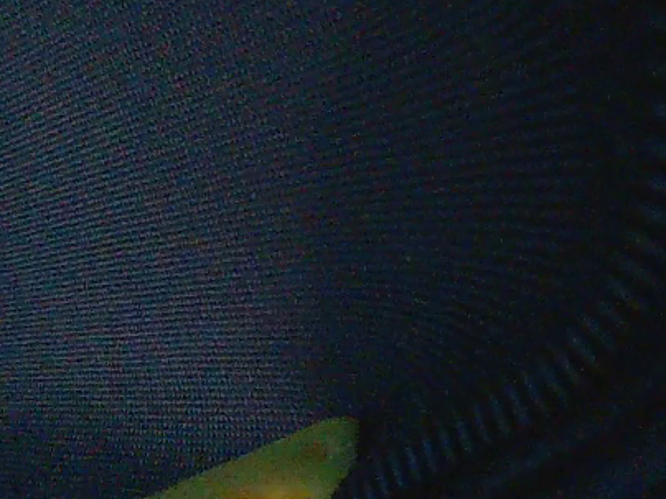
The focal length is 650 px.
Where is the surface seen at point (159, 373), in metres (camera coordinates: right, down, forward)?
(-0.033, 0.023, 0.126)

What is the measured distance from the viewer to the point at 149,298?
127 mm

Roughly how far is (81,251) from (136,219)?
1.5cm

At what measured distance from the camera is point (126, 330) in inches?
5.09

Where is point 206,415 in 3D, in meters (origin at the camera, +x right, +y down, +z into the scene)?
(-0.023, 0.030, 0.122)

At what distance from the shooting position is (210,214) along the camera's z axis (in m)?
0.119

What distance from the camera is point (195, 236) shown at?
0.121 metres

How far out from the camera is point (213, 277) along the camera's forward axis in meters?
0.120

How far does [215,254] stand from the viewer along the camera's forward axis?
0.392ft

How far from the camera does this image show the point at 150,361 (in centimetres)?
12.7

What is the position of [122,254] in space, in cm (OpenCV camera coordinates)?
(-4.1, 0.1, 12.8)

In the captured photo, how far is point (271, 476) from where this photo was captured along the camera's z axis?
7.5cm

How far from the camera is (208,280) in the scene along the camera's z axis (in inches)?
4.75
